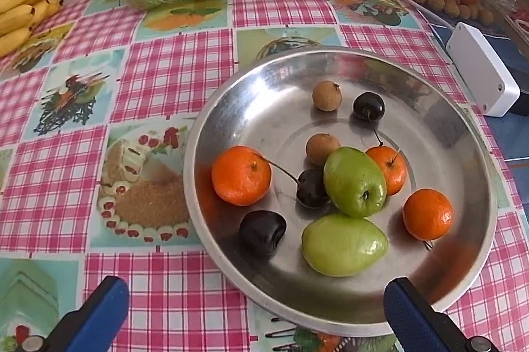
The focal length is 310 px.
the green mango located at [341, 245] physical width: 4 centimeters.
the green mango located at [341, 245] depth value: 17 centimeters.
